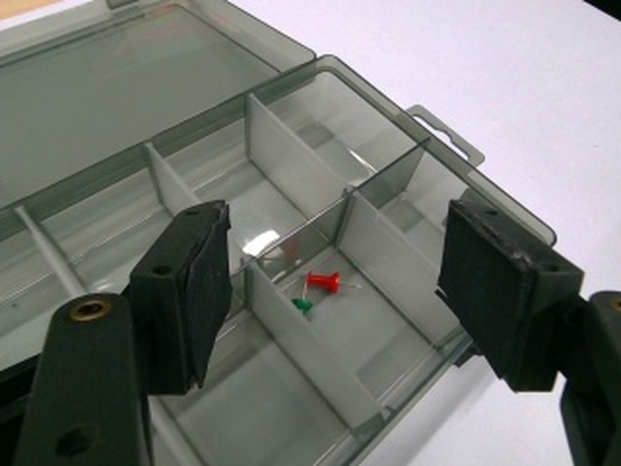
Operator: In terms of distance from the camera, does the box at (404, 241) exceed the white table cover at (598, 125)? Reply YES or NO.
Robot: NO
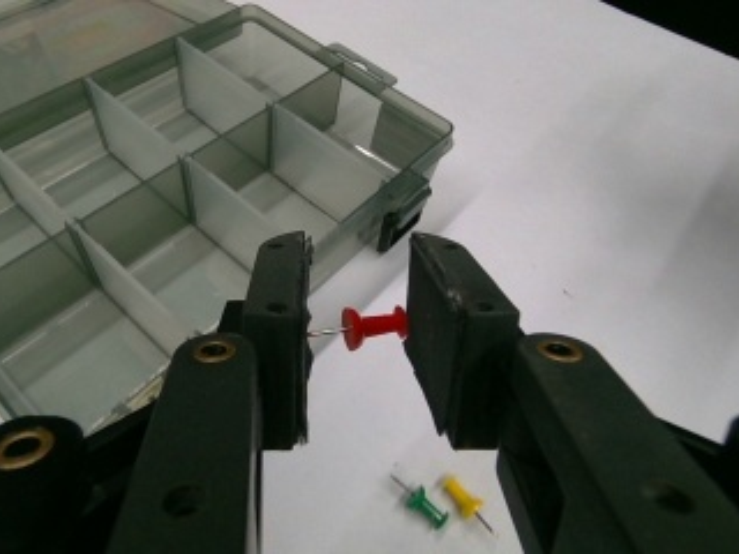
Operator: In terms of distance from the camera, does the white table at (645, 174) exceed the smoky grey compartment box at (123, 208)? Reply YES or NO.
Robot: YES
